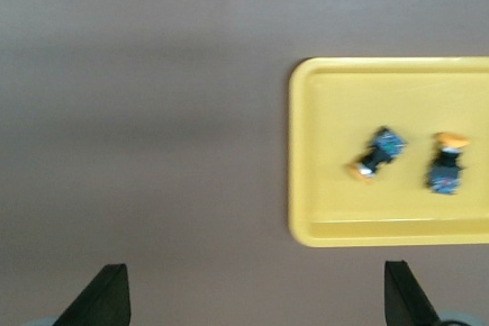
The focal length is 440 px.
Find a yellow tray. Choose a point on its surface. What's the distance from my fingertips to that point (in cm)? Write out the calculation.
Where the fingertips would meet: pixel (257, 270), depth ≈ 16.4 cm
Yellow tray: pixel (487, 99), depth ≈ 60.3 cm
Ahead = object depth - fingertip depth = 60.3 - 16.4 = 43.9 cm
Right of the fingertips ≈ 29.1 cm
Down from the fingertips ≈ -7.7 cm
Straight-line distance = √(ahead² + right² + down²) = √(43.9² + 29.1² + (-7.7)²) = 53.2 cm
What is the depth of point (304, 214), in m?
0.604
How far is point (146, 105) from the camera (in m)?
0.584
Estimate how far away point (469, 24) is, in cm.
57.8
